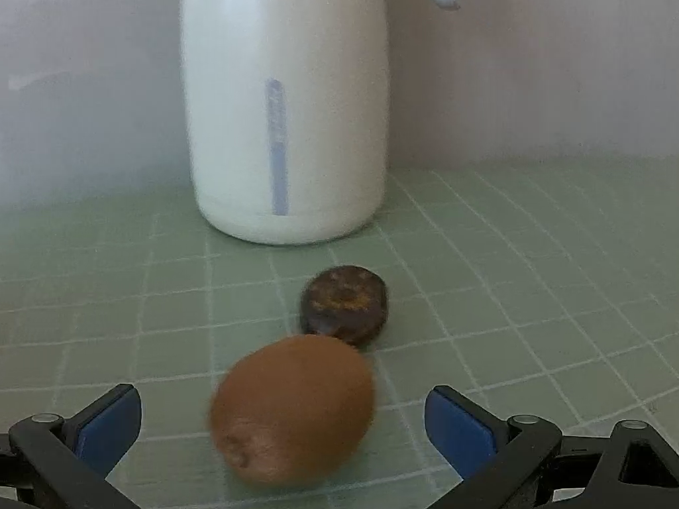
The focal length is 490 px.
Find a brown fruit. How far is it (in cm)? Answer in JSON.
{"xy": [293, 408], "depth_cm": 15.0}
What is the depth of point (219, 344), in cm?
23.1
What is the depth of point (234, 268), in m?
0.287
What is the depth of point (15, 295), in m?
0.272
